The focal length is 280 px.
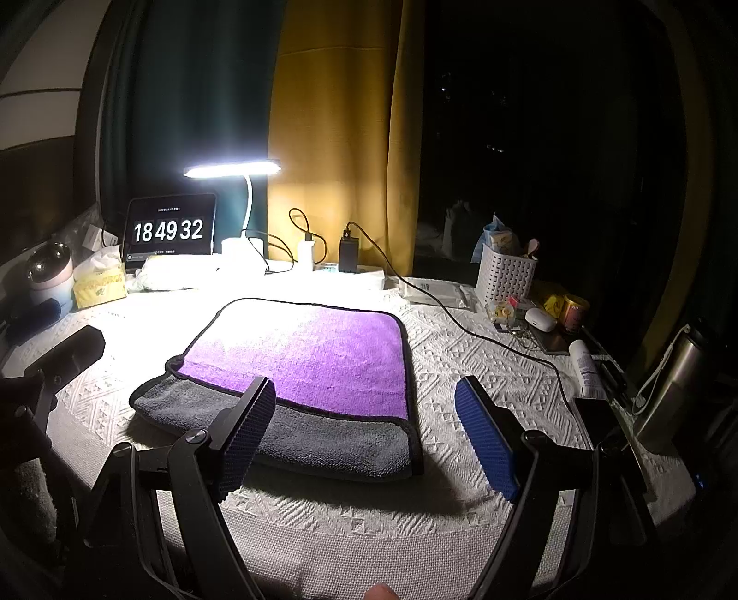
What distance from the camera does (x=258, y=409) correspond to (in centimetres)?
9.1

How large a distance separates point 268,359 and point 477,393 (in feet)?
0.964

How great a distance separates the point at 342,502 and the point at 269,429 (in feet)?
0.298

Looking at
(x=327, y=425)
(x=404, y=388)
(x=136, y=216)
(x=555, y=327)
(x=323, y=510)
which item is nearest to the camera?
(x=323, y=510)

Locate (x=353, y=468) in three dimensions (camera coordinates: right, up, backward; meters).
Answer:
(-0.010, -0.132, -0.199)

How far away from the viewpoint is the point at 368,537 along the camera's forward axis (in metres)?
0.159

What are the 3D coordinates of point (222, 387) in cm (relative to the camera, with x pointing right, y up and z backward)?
(-15.9, -9.4, -27.7)

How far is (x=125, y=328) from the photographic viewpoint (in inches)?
13.11

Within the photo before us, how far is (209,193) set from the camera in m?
0.555

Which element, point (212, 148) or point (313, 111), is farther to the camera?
point (212, 148)

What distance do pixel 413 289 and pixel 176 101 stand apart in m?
0.714

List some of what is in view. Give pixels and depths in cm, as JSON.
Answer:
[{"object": "white slotted basket", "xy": [505, 277], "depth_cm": 49.9}, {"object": "table", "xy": [349, 516], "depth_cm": 17.5}]

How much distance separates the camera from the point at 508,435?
72 millimetres

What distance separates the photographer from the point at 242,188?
0.553m

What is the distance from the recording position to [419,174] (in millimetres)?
523

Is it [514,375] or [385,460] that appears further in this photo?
[514,375]

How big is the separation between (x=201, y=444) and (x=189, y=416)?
0.669 feet

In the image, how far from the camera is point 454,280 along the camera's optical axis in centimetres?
63.5
